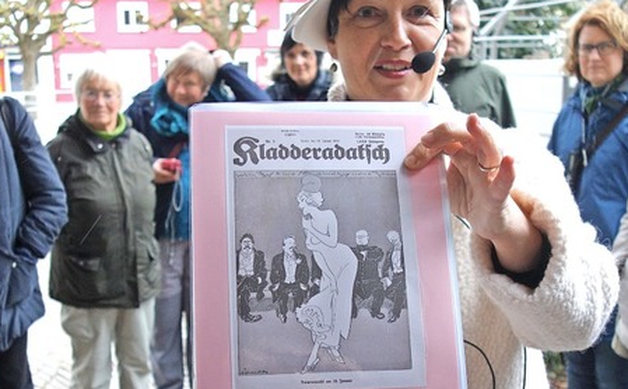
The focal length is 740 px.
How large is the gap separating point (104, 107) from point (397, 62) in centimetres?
255

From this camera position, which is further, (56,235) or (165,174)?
(165,174)

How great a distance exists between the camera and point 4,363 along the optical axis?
3098 mm

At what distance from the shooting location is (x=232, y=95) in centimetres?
400

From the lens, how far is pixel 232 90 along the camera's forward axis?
3.95 meters

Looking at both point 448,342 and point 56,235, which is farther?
point 56,235

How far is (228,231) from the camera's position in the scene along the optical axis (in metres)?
0.95

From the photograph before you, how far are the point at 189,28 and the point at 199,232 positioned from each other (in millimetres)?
22137

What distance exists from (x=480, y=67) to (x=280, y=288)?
3.23 meters

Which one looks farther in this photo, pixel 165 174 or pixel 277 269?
pixel 165 174

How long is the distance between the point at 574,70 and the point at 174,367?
2.56m

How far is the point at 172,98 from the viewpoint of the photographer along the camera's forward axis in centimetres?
394

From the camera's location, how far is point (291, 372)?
0.93m

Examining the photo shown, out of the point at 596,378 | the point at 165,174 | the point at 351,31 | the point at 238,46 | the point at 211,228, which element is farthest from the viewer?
the point at 238,46

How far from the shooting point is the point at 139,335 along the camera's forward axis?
363 cm

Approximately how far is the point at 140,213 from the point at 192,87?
762 millimetres

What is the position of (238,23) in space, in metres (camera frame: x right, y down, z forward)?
(-1.98, -4.48, 19.33)

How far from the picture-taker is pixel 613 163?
3.03 m

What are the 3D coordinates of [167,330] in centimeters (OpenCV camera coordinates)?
(-79, 73, 400)

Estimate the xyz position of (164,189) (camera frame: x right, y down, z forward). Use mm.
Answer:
(-783, -26, 3889)

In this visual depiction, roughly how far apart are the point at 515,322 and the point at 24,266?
2487 mm

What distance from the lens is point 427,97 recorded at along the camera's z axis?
1246 millimetres

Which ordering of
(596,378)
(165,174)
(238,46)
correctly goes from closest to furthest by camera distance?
(596,378), (165,174), (238,46)
